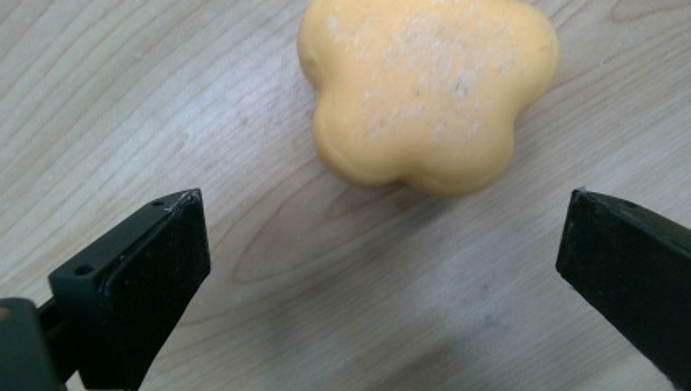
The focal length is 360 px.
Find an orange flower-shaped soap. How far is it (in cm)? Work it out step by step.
Pixel: (427, 90)
Endpoints: (316, 98), (538, 98)
Size in pixels = 538 - 316 = 222 px
Real size ≈ 5.3 cm
Depth = focal length × real size / size in pixels = 360 × 5.3 / 222 = 8.6 cm
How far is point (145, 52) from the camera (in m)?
0.111
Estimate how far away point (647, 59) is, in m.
0.111
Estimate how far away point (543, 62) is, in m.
0.080
